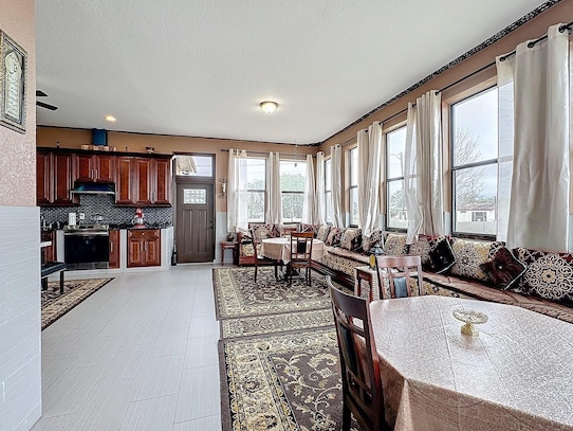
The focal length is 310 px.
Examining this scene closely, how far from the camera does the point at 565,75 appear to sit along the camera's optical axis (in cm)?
243

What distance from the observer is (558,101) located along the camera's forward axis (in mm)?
2456

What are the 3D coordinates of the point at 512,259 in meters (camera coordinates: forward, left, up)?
(2.71, -2.10, -0.41)

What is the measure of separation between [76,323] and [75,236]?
130 inches

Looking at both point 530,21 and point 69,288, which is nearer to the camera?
point 530,21

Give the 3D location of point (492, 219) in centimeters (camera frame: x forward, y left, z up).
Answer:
(342, -240, -5)

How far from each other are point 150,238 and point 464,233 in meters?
5.92

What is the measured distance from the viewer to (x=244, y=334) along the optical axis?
3109 millimetres

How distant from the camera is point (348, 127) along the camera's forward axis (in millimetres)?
6464

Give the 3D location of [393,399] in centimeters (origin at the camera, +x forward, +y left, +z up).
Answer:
(106, -38, -65)

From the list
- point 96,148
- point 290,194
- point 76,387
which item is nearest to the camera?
point 76,387

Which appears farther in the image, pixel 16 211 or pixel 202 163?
pixel 202 163

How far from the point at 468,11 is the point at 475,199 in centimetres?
204

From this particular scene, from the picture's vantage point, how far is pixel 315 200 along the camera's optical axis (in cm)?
786

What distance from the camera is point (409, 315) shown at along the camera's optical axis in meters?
1.55

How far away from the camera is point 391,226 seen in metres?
5.29

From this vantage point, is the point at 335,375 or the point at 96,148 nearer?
the point at 335,375

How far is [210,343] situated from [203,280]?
2.91 m

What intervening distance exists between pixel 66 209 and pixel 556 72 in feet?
27.1

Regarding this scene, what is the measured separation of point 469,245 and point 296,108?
352 centimetres

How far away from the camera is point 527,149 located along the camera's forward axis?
8.97 feet

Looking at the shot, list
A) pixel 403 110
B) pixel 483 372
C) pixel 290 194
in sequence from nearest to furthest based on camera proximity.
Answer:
1. pixel 483 372
2. pixel 403 110
3. pixel 290 194

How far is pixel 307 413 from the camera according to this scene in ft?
6.11
